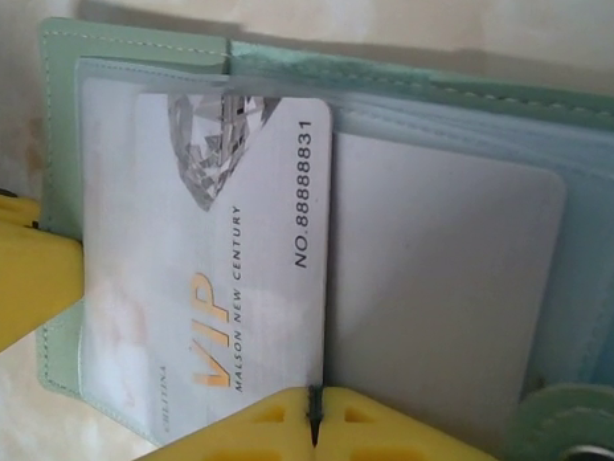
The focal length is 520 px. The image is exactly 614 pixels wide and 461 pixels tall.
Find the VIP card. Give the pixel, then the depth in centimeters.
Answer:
(249, 269), 9.9 centimeters

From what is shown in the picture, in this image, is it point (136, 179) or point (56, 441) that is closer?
point (136, 179)

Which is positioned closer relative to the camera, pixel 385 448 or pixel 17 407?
pixel 385 448

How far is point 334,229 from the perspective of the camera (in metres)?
0.092

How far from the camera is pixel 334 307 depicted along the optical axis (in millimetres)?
96

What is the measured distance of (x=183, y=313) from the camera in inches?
4.50

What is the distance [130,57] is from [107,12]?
0.020m

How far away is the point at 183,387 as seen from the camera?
0.120m

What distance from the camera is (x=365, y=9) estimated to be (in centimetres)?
8.7

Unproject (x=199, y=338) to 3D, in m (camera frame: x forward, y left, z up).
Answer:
(0.113, 0.023, -0.023)

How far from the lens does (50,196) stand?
5.49 inches

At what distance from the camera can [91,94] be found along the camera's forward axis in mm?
122

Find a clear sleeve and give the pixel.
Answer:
(446,296)

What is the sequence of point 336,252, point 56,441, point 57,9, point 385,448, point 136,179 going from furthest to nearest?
point 56,441 > point 57,9 > point 136,179 > point 336,252 > point 385,448

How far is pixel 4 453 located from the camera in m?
0.217

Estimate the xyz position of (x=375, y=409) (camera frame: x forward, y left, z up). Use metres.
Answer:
(0.081, -0.011, -0.028)

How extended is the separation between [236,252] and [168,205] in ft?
0.068

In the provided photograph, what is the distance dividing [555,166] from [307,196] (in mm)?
39
